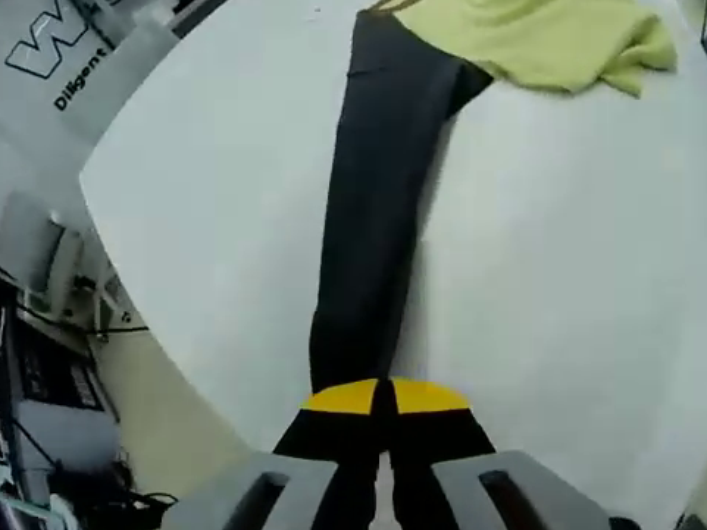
> How far into the scene is the table at [601, 269], counting from the camera? Answer in a sentence.
The depth of the table at [601, 269] is 14.6 cm.
> How far into the scene is the dark sleeve at [377, 197], counting from the camera? Answer in a sentence.
The depth of the dark sleeve at [377, 197] is 21.6 cm.
> How far into the scene is the point at [447, 137], counting from the camera? Answer in a sentence.
The depth of the point at [447, 137] is 21.3 cm.
> How far into the scene is the point at [485, 394], counting from the camera? Answer in a sentence.
The depth of the point at [485, 394] is 15.3 cm.
